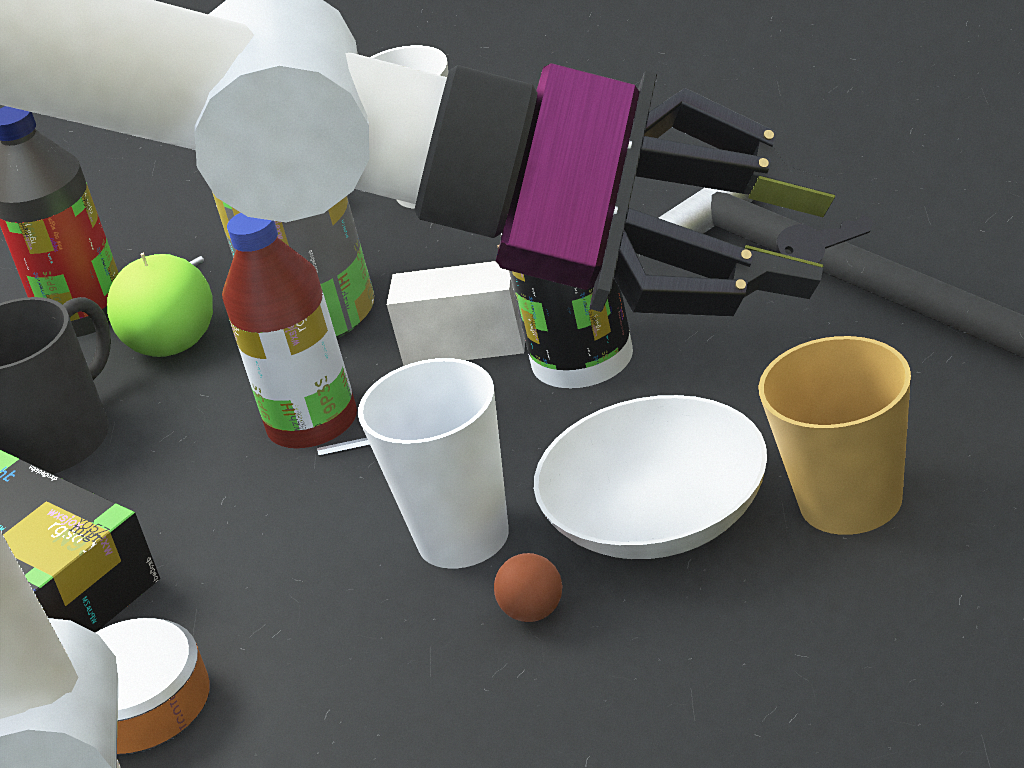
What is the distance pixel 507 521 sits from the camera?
4.543 ft

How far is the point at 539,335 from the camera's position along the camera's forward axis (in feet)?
4.856

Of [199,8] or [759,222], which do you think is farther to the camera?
[199,8]

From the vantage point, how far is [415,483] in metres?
1.324

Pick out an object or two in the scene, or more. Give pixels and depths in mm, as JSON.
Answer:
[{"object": "hammer", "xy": [859, 269], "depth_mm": 1506}, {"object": "mug", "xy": [50, 383], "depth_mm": 1501}]

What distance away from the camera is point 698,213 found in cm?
159.9

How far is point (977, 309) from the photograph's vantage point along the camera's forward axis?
1438mm

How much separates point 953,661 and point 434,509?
0.316 m

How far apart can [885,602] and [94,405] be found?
57.6 centimetres

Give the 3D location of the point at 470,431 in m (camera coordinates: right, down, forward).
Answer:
(-0.024, 0.028, 1.307)

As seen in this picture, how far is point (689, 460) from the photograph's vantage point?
1399 mm

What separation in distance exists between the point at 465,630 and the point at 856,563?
231mm

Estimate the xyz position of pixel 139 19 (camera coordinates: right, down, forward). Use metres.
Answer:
(-0.156, -0.152, 0.943)

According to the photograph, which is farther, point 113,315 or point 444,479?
point 113,315

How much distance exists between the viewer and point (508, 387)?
151.2 cm

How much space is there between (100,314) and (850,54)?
0.630m

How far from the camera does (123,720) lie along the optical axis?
4.180 feet

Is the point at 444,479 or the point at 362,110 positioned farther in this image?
the point at 444,479
